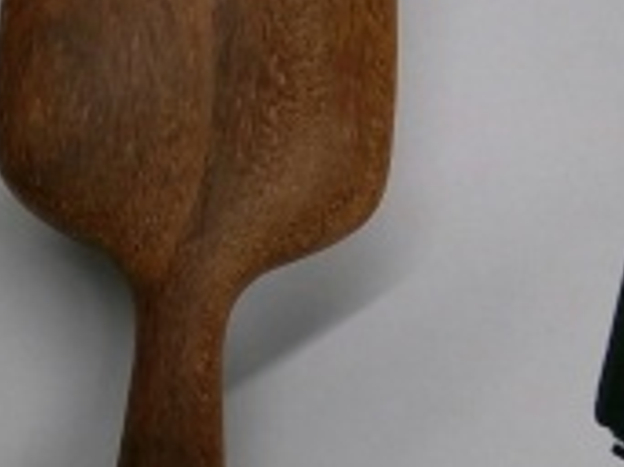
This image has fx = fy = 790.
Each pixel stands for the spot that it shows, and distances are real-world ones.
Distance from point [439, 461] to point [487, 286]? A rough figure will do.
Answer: 4cm
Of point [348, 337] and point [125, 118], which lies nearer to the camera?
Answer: point [125, 118]
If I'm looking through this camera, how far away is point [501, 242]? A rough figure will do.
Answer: 20cm
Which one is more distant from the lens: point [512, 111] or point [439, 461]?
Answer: point [512, 111]
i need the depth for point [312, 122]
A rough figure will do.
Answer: 16cm
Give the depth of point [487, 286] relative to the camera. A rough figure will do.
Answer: 20cm
